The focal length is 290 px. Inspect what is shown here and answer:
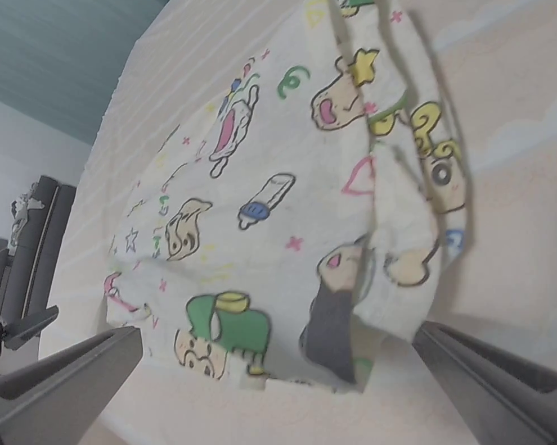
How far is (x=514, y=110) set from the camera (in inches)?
4.07

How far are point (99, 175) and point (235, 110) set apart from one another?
0.601 metres

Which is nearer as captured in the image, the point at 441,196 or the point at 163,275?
the point at 441,196

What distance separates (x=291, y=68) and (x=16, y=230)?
2.456 metres

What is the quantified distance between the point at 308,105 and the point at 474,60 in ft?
0.306

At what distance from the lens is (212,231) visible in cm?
16.3

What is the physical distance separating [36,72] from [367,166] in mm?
2341

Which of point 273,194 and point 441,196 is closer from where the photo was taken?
point 441,196

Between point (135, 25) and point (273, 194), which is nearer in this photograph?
point (273, 194)

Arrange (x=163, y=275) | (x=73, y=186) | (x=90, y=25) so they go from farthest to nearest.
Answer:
(x=73, y=186)
(x=90, y=25)
(x=163, y=275)

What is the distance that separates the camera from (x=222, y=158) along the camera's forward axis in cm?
17.2

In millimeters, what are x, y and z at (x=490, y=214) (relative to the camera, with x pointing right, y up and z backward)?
(86, 1, -103)

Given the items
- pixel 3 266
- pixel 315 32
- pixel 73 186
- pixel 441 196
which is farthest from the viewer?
pixel 73 186

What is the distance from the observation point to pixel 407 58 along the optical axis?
0.413 feet

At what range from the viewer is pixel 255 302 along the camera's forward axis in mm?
122

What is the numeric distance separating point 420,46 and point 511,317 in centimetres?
13.1

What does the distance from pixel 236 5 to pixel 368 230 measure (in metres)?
0.435

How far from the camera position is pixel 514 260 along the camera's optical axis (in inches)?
3.64

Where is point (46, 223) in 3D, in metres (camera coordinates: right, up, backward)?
(-1.727, -0.051, -1.814)

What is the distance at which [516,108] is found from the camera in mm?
103

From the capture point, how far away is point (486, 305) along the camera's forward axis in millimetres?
95

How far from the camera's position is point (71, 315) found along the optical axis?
1.530 ft

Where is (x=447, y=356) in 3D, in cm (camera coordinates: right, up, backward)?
(4.7, -3.8, -7.2)
